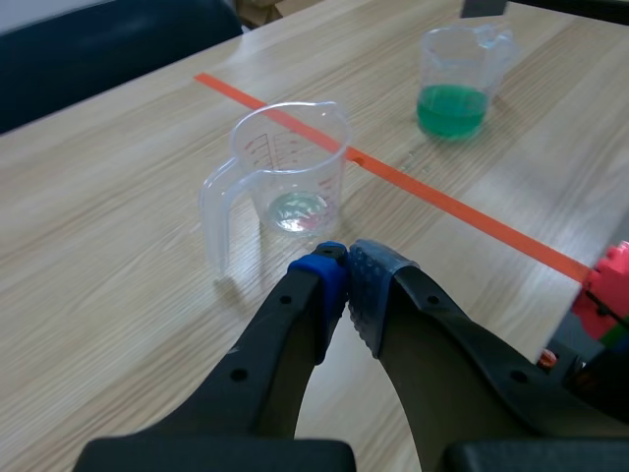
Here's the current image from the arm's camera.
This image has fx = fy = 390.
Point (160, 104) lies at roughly 0.502 metres from the camera.
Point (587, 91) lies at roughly 0.481 metres from the camera.
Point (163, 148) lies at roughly 0.436 metres from the camera.
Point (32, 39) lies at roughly 0.505 metres from the camera.
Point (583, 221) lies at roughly 0.340 metres from the camera.
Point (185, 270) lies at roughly 0.321 metres from the camera.
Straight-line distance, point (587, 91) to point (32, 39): 0.720 metres.
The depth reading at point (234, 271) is 0.318 metres.
